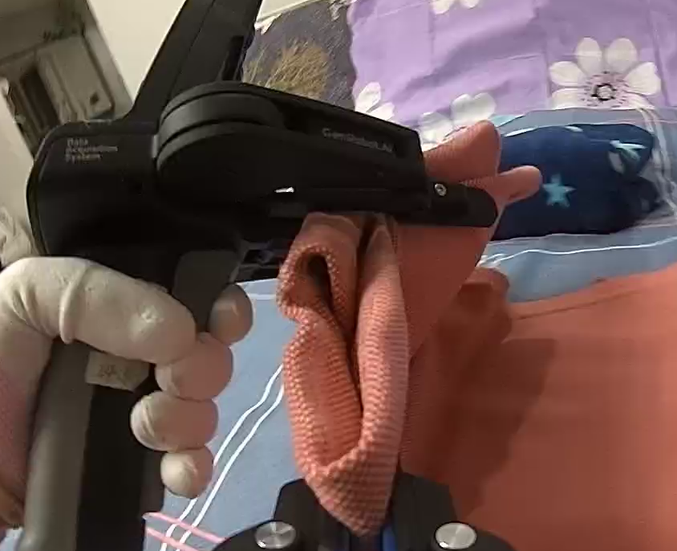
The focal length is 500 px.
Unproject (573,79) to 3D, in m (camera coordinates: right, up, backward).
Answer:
(0.473, 0.411, -0.873)

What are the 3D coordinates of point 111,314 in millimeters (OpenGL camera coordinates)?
(-62, -10, -126)

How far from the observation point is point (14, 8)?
9.216 ft

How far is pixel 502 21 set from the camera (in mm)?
938

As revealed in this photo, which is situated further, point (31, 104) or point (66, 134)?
point (31, 104)

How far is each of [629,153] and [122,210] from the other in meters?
0.455

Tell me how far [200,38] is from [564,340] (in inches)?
9.61

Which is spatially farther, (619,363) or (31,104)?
(31,104)

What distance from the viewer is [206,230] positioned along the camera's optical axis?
0.147 m

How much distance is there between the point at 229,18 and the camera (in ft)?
0.517

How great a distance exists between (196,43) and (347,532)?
0.495 ft

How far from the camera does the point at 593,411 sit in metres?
0.213

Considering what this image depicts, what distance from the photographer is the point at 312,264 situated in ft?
0.449

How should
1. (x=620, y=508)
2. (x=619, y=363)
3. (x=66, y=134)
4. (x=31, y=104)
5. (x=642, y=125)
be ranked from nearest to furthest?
1. (x=66, y=134)
2. (x=620, y=508)
3. (x=619, y=363)
4. (x=642, y=125)
5. (x=31, y=104)

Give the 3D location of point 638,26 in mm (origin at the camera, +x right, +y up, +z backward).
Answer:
(603, 525, -782)

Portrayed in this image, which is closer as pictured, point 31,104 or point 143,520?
point 143,520

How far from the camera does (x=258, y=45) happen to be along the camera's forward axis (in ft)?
4.296

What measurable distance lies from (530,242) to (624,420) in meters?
0.229

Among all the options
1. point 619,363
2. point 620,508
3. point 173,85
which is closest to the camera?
point 173,85

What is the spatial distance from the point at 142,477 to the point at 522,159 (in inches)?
15.14

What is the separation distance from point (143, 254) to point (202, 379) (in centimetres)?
4.3

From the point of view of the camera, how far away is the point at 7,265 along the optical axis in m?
2.691

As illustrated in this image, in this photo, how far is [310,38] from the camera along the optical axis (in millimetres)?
1228
